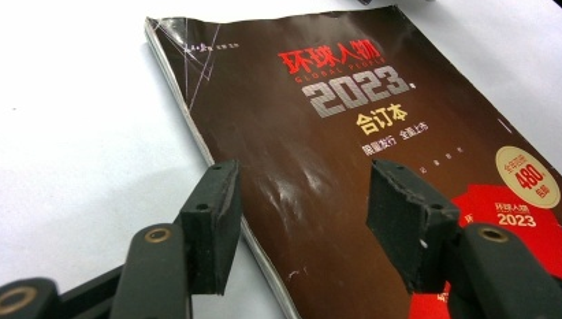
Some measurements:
### Locate the big dark book and estimate the distance from the camera (cm).
[348, 133], 16.1cm

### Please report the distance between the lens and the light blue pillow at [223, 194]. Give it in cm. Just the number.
not in frame

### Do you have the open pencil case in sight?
no

